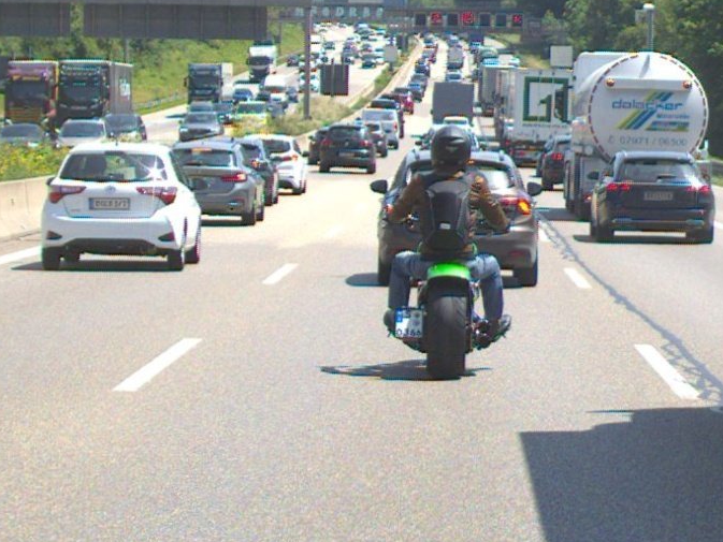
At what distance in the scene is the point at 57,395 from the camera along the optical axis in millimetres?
21763

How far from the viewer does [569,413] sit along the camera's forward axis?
20779 mm

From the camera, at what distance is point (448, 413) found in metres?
20.6

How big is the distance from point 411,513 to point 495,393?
7.26 meters

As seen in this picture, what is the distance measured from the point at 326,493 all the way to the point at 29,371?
797cm

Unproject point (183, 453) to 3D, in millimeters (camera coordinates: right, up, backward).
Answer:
(-864, -880, -17941)

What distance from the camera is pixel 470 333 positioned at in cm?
2340

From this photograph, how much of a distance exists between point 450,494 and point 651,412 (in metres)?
5.24

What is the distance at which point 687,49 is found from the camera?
236ft

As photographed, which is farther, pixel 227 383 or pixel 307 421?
pixel 227 383

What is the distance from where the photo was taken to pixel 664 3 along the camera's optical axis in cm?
7196

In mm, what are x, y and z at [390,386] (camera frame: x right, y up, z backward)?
(181, -724, -23172)

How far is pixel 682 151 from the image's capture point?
190ft

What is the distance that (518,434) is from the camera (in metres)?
19.3

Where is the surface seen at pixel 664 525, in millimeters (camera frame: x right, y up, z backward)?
(1225, -1023, -14871)

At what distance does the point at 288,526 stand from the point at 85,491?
1.58 m

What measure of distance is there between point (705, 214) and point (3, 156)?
431 inches

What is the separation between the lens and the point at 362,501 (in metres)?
15.7

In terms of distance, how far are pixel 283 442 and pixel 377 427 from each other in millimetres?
964

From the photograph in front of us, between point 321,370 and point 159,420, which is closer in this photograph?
point 159,420
